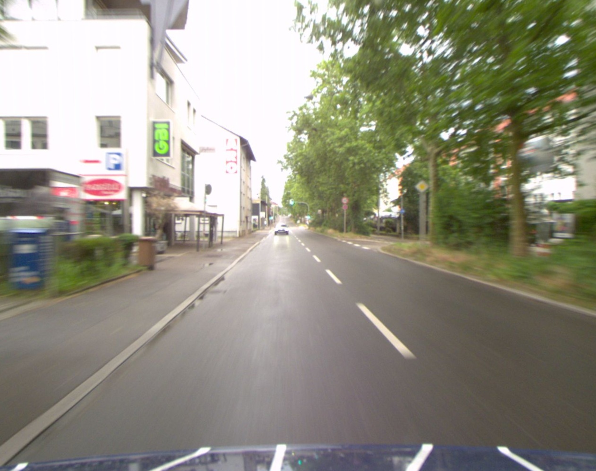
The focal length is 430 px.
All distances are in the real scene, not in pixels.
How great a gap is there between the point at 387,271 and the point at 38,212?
10240 millimetres

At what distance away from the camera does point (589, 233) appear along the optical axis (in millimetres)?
18051

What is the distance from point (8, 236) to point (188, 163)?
21360mm

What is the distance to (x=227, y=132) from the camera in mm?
43985

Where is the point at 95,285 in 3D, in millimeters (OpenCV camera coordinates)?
(-4858, 1177, 10139)

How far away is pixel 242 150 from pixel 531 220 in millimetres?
34351

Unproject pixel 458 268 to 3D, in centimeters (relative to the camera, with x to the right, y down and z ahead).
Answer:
(448, 92, 1233)

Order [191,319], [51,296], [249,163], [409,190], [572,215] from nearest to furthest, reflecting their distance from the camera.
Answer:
1. [191,319]
2. [51,296]
3. [572,215]
4. [409,190]
5. [249,163]

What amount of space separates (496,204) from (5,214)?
1302cm

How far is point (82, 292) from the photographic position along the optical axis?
9.31m

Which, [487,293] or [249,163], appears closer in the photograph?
[487,293]

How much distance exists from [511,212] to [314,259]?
8.25m

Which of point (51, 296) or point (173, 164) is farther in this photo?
point (173, 164)

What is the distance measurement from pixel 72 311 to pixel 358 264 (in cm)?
1129

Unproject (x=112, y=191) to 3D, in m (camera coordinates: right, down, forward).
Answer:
(-5.91, -1.39, 13.45)

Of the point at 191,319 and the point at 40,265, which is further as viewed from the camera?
the point at 40,265

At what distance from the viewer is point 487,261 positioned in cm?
1253

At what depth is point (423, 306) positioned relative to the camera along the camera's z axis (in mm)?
8584

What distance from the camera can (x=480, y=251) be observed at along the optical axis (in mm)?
14550

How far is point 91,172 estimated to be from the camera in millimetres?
13362

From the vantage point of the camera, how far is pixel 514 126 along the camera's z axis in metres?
11.9

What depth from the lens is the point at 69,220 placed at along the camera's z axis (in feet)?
34.1

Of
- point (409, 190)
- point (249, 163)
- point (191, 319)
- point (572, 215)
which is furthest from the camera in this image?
point (249, 163)
